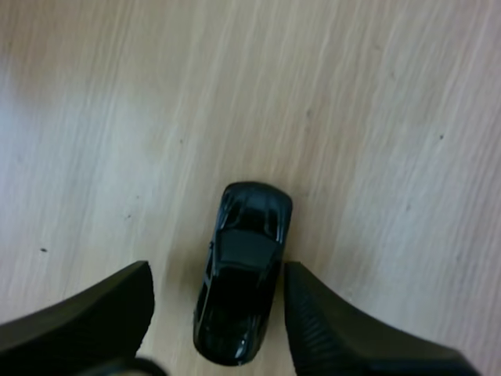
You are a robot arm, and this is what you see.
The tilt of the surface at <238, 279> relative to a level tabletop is 3°.
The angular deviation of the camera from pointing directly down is 6°.
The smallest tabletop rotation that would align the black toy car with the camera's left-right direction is 77°.
